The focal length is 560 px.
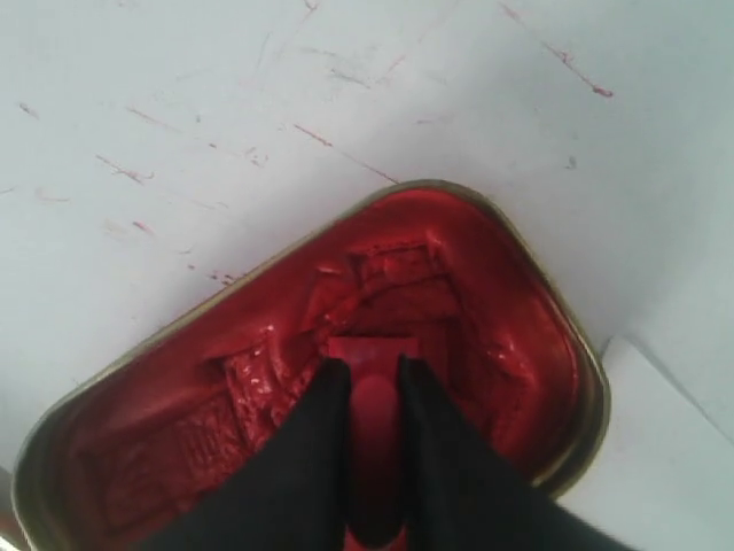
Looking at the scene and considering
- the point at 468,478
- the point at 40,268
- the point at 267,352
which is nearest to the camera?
the point at 468,478

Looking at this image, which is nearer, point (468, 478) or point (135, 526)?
point (468, 478)

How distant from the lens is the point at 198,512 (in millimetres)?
66

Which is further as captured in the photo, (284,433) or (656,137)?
(656,137)

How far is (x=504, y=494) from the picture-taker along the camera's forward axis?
0.230 ft

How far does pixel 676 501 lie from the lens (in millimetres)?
162

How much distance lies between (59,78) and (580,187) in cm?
14.5

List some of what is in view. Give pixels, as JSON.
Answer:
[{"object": "red stamp", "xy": [372, 349]}]

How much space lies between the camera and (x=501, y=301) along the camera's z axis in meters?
0.137

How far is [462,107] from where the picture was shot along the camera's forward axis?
0.156 metres

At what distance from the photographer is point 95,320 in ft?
0.498

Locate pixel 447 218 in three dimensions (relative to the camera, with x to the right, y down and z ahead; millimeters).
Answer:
(20, -7, 138)

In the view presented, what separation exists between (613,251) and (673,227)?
0.019m

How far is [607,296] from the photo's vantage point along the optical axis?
162 millimetres

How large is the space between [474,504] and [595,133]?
0.122m

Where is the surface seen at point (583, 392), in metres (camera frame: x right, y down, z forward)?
(0.054, 0.035, 0.141)

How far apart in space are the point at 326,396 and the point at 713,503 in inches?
5.23

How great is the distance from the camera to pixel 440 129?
0.156 m
